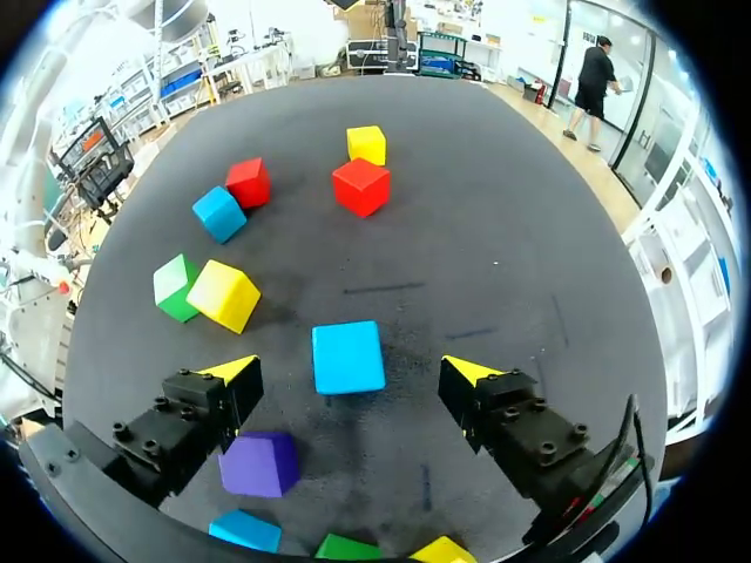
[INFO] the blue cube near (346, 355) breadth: 31 millimeters
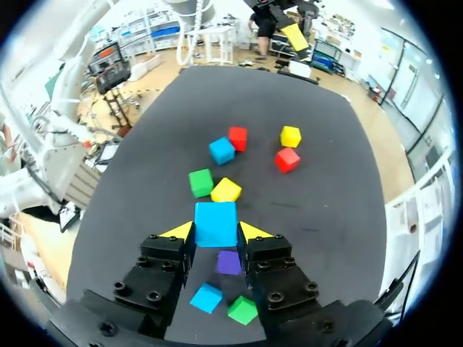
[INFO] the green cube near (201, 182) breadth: 34 millimeters
